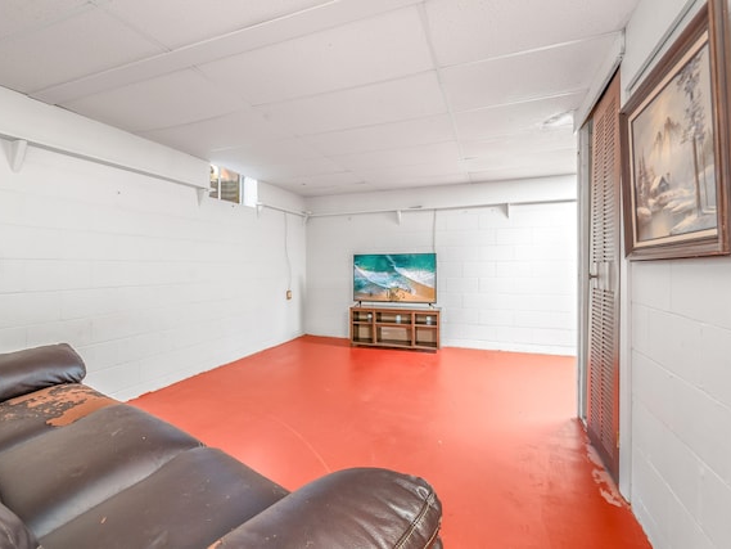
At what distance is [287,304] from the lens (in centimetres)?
540

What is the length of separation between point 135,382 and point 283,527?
3.16 m

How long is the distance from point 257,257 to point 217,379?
1789 millimetres

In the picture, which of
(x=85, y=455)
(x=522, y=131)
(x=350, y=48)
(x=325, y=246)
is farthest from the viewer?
(x=325, y=246)

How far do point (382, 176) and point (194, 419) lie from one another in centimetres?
349

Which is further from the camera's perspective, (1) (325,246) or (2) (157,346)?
(1) (325,246)

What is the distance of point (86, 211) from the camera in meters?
2.70

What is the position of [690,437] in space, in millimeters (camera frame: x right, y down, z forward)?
(1124, 566, 1216)

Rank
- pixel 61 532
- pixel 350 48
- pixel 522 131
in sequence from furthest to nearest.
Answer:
pixel 522 131
pixel 350 48
pixel 61 532

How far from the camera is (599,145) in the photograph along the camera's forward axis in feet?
7.50

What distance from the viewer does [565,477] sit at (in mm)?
1991

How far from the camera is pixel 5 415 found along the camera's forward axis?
1508 mm

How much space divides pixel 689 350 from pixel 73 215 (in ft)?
12.5

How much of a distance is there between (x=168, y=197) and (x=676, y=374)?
3.99 m

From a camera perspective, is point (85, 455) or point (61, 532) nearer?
point (61, 532)

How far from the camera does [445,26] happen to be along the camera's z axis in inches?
67.4

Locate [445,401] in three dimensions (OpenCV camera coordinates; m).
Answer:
(0.70, 1.13, 3.05)

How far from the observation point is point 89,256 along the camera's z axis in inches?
107

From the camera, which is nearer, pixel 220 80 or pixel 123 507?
pixel 123 507

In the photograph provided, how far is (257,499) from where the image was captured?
3.40 ft

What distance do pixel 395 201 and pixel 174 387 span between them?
384cm

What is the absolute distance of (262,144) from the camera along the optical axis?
327cm

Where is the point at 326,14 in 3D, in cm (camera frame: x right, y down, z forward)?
(-19, -122, 159)
